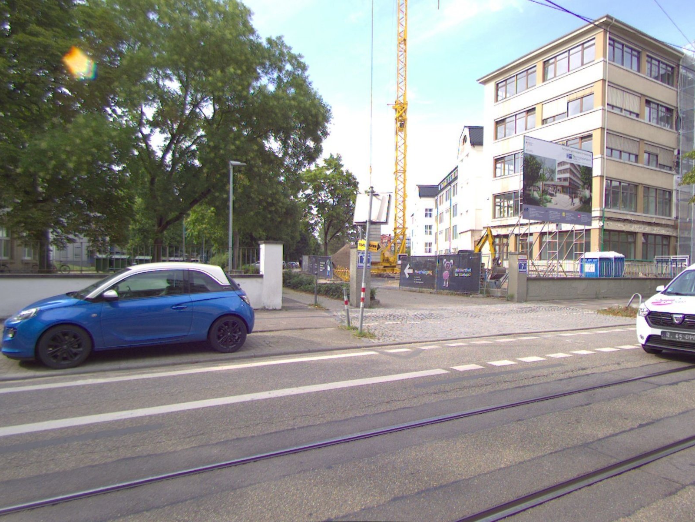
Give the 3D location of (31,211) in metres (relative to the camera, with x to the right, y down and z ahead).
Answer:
(-11.66, -1.76, 16.24)

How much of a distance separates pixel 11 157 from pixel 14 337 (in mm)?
13137

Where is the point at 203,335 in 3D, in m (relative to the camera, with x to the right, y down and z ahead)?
(-2.40, 1.19, 7.23)

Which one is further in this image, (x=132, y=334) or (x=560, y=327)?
(x=560, y=327)

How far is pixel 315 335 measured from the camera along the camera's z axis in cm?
866

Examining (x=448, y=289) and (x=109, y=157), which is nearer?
(x=109, y=157)

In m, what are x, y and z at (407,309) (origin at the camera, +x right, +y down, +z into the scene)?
(1.86, 1.44, 13.21)

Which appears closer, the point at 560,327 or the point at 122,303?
the point at 122,303

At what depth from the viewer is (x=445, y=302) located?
15318 millimetres

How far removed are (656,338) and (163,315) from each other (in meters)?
8.82

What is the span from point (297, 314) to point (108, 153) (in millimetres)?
9580

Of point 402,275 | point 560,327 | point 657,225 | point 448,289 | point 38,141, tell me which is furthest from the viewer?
point 657,225

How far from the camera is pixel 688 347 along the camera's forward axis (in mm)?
7747

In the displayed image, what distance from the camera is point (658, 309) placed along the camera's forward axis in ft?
25.4

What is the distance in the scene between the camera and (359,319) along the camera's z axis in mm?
10880

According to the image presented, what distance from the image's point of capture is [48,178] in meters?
16.5

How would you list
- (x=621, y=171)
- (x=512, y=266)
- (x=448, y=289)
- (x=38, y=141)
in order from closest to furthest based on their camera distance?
(x=38, y=141), (x=512, y=266), (x=448, y=289), (x=621, y=171)

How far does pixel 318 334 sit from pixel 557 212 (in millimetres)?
15397

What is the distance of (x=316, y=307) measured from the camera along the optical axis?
1269 cm

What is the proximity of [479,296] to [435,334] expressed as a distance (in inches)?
374

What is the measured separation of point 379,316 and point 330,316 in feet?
4.34

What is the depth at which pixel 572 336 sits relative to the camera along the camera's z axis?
895 cm

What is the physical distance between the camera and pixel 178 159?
698 inches
